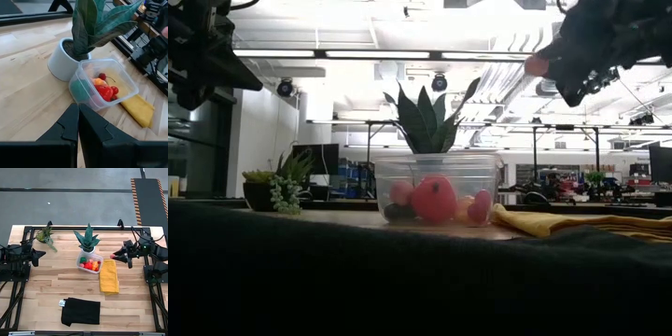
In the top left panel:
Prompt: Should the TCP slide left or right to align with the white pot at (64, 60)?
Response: left

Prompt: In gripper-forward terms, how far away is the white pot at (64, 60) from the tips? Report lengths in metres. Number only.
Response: 0.267

